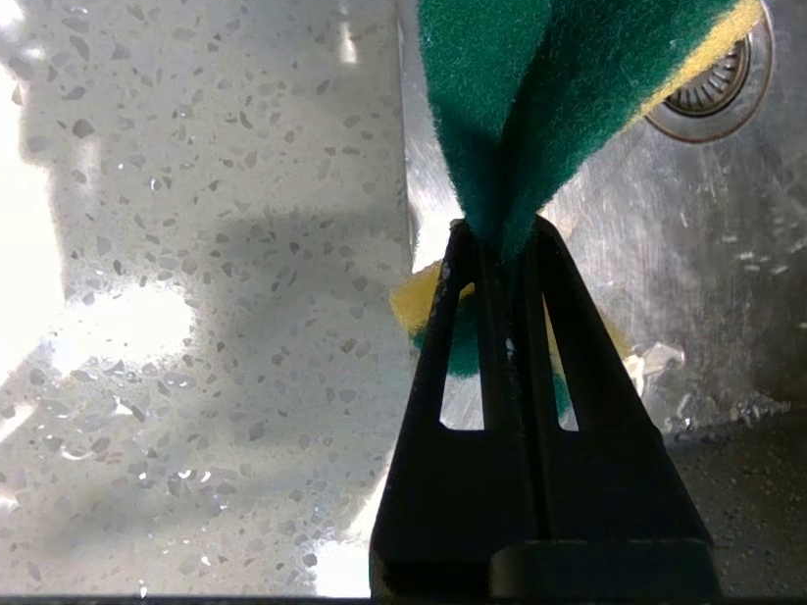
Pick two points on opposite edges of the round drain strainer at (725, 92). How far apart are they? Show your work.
Physical size ~ 9.5 cm
Endpoints: (672, 138), (772, 52)
Size in the image = sqrt((772 - 672)**2 + (138 - 52)**2) = 132 px
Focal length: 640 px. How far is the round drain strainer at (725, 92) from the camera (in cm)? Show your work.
Depth = focal length * physical size / size in the image = 640 * 9.5 / 132 = 46.1 cm
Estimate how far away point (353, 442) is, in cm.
16.6
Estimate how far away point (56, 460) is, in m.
0.15
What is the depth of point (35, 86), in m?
0.14
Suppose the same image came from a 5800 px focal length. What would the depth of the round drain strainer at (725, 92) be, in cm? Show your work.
Depth = focal length * physical size / size in the image = 5800 * 9.5 / 132 = 417.4 cm
